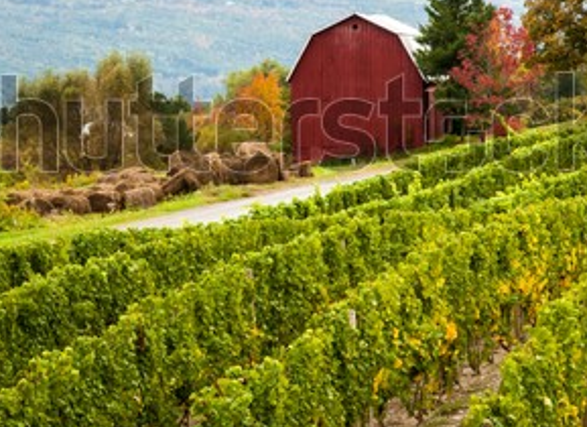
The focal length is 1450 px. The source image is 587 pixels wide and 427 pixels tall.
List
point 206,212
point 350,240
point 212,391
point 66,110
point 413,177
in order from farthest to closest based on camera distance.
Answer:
point 66,110, point 206,212, point 413,177, point 350,240, point 212,391

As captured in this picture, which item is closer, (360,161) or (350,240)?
(350,240)

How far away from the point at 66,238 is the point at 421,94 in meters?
38.2

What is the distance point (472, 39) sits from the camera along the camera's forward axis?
5951 centimetres

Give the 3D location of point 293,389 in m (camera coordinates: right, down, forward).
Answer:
(0.00, 1.71, 14.22)

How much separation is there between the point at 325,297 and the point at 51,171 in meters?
43.6

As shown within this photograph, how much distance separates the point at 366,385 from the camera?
51.9ft

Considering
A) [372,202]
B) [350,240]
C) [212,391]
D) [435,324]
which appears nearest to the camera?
[212,391]

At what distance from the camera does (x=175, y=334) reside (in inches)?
658

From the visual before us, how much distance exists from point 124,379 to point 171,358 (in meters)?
0.95

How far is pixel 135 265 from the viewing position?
20.9 meters

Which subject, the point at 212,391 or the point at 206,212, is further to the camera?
the point at 206,212

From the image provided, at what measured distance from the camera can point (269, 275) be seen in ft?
65.0

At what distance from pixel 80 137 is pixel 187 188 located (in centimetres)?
2899

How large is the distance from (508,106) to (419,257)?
139 ft

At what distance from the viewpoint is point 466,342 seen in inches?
755

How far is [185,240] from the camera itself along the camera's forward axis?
2282 cm

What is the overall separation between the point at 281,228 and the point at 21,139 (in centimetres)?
5336

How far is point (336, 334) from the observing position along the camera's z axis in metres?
15.6

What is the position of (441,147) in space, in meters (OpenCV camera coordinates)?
(5.98, -2.66, 58.48)

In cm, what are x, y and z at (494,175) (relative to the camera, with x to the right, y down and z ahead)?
(459, -86, 3318)

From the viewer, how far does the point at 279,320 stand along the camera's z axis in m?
19.9

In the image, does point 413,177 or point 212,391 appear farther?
point 413,177
